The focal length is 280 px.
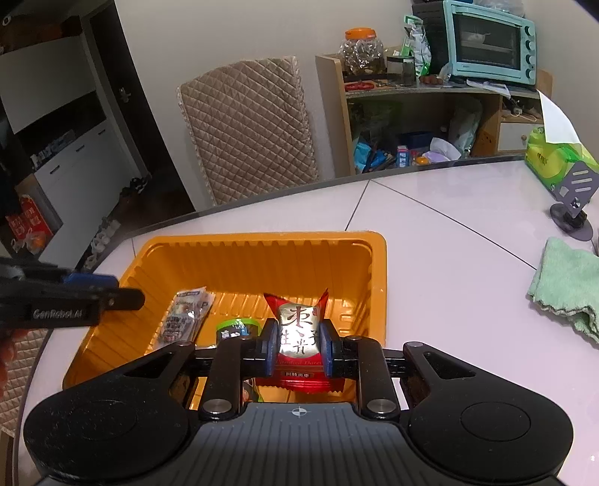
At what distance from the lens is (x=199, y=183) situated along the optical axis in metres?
1.301

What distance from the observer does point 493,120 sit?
0.754 metres

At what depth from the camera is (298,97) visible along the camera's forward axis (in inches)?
32.93

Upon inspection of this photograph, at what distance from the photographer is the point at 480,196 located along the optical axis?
35.2 cm

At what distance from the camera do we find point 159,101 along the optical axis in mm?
977

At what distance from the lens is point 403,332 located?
0.783 ft

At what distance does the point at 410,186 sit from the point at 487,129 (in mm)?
780

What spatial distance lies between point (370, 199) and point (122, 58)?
9.899 feet

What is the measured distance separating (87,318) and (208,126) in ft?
3.025

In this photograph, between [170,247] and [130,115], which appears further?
[130,115]

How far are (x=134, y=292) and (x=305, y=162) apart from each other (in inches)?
35.14

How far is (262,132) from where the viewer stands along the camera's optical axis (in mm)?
917

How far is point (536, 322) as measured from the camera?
201 mm

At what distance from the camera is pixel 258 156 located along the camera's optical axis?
3.192 ft

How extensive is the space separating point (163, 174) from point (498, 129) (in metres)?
2.993

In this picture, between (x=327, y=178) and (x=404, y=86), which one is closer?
(x=404, y=86)

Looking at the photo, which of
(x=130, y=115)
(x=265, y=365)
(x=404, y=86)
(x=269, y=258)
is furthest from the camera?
(x=130, y=115)

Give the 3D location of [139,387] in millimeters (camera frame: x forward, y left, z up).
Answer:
(58, 41, -33)

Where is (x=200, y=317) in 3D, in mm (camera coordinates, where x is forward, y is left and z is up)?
(278, 105, -63)

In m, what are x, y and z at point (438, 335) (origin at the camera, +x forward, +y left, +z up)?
(0.227, -0.128, -0.071)

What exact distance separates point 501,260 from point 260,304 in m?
0.283

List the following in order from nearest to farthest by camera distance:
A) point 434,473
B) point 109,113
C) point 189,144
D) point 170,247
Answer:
point 434,473 < point 170,247 < point 189,144 < point 109,113

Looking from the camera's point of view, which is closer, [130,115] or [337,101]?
[337,101]
